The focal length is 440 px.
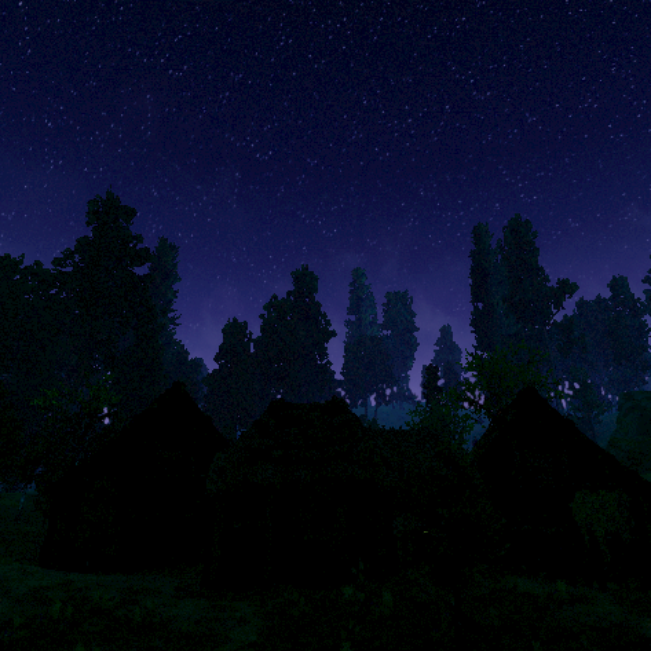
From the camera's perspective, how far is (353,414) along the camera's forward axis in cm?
1997

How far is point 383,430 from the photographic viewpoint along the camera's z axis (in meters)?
48.3

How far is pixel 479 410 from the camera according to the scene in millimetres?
47606

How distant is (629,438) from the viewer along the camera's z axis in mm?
62492

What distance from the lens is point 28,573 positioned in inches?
579

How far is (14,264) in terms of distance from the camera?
79972 millimetres
